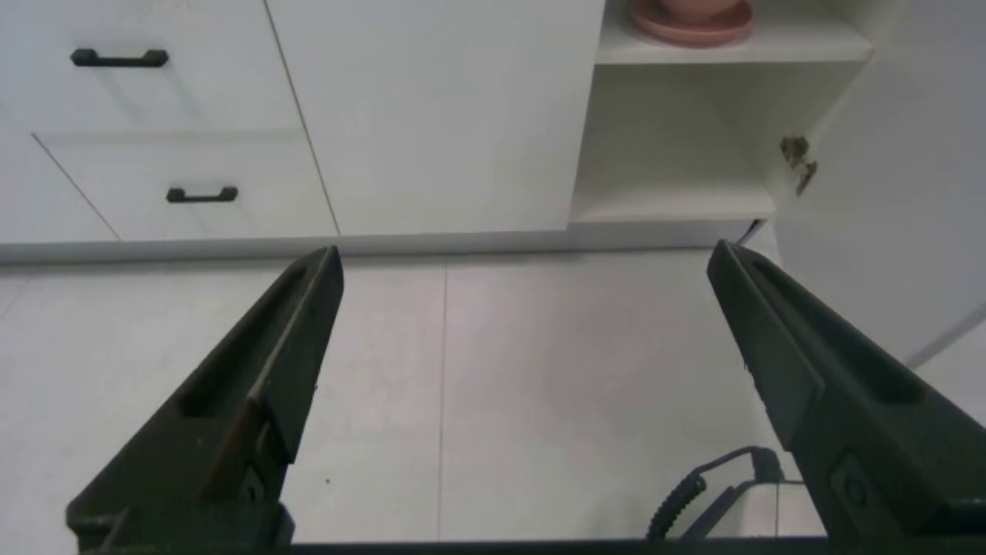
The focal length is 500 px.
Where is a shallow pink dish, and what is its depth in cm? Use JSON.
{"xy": [727, 25], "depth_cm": 65.7}
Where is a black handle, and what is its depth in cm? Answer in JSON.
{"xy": [87, 59], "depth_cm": 58.7}
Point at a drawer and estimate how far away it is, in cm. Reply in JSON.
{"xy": [217, 90], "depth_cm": 64.0}
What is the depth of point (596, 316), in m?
0.90
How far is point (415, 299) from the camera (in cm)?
90.6
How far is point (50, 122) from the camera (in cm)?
66.5
